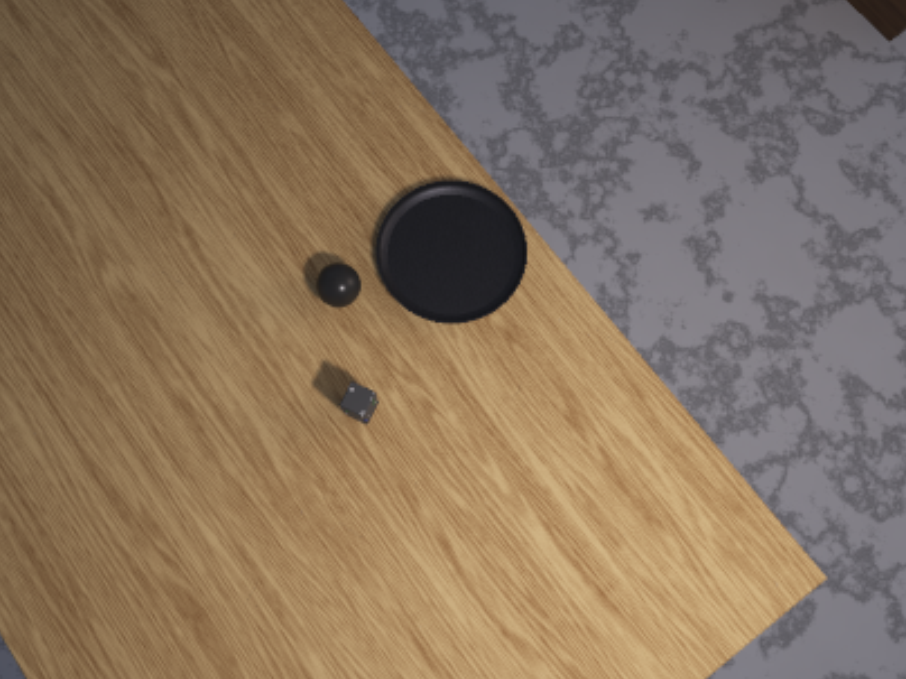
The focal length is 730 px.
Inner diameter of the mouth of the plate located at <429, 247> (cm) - 13.2 cm
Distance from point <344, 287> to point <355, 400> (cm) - 10.2 cm
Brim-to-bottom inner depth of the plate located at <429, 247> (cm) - 0.8 cm
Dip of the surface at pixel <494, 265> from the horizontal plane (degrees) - 0 degrees
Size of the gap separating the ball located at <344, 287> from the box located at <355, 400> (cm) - 7.3 cm
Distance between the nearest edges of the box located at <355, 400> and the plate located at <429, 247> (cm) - 8.3 cm
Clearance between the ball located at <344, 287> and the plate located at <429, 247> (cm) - 1.9 cm
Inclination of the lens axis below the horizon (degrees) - 76 degrees
